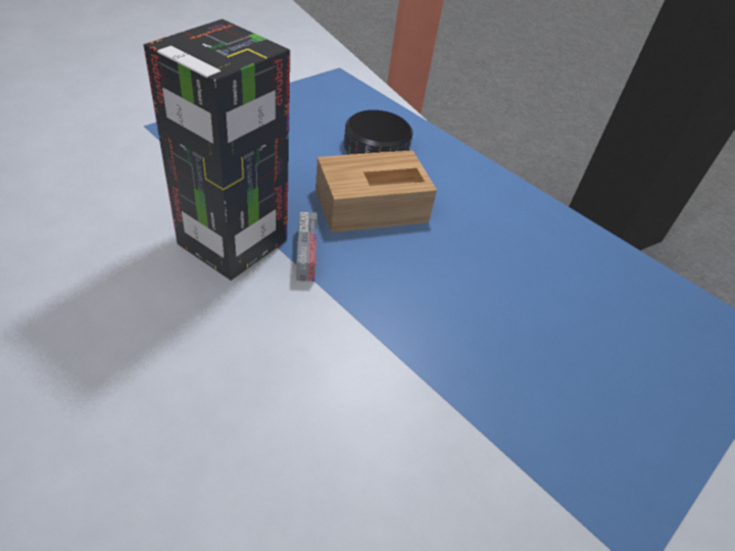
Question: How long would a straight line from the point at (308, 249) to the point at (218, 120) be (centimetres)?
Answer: 16.2 cm

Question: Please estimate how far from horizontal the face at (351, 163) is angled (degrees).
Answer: 0 deg

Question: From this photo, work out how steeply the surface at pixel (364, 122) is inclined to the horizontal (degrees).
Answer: 0 deg

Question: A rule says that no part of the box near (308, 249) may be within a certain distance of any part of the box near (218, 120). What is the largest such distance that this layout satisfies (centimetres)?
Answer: 1.1 cm

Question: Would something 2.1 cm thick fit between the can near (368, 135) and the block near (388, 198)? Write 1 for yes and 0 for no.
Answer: 1

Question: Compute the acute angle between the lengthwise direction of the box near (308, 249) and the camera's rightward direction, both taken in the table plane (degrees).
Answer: 87 deg

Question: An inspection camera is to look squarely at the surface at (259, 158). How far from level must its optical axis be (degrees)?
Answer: 0 deg

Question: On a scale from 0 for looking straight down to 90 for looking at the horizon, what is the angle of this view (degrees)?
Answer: 45 deg

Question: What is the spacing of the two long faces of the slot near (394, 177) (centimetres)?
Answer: 2.7 cm

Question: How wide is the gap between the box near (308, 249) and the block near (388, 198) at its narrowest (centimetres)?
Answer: 1.5 cm

